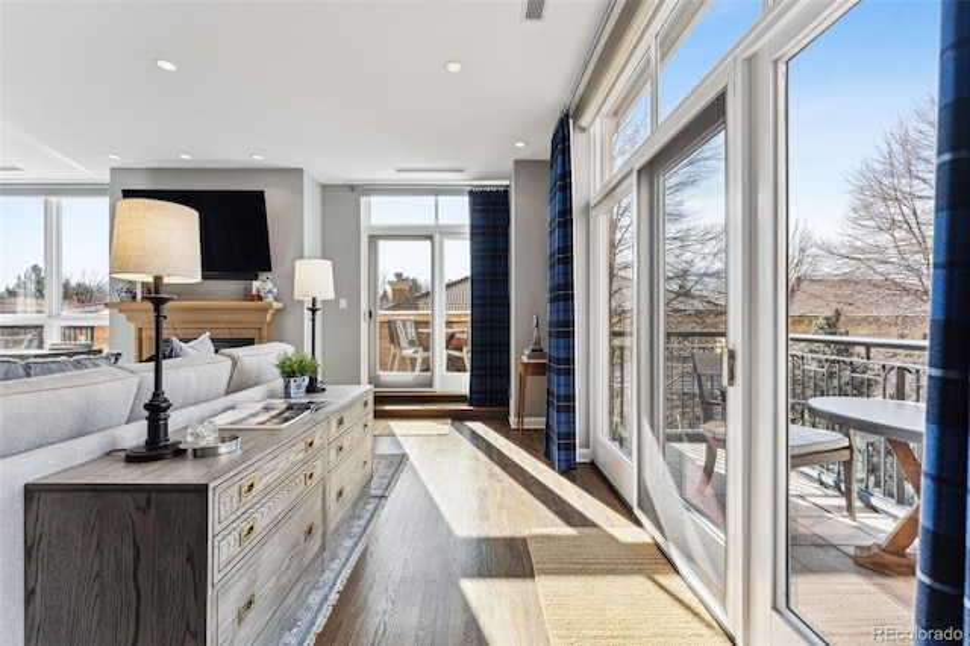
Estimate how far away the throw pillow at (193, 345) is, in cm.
253.7
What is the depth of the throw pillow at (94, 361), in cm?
177.4
